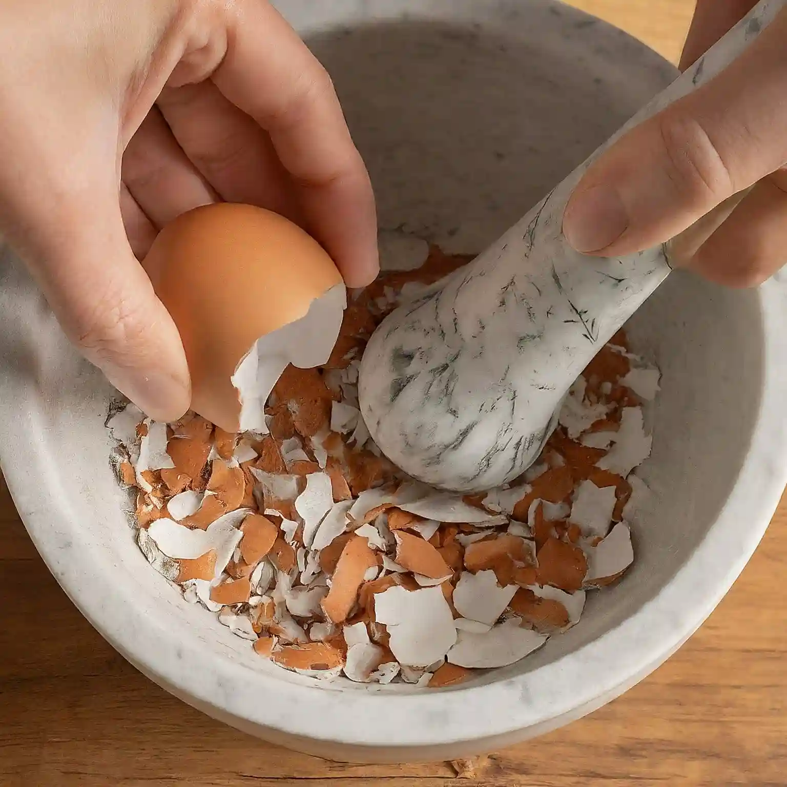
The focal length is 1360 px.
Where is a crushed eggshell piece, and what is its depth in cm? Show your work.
Location: (495, 646)
Edges: (446, 656), (546, 635)
Size in pixels = sqrt((546 - 446)**2 + (656 - 635)**2) = 102 px
Real size ~ 2.2 cm
Depth = focal length * real size / size in pixels = 1360 * 2.2 / 102 = 29.3 cm
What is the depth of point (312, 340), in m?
0.297
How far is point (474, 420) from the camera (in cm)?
29.4
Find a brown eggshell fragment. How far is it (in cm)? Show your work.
Location: (233, 290)
Edges: (197, 412), (258, 208)
Size in pixels = sqrt((258 - 197)**2 + (412 - 208)**2) = 213 px
Real size ~ 4.1 cm
Depth = focal length * real size / size in pixels = 1360 * 4.1 / 213 = 26.2 cm
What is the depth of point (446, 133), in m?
0.316
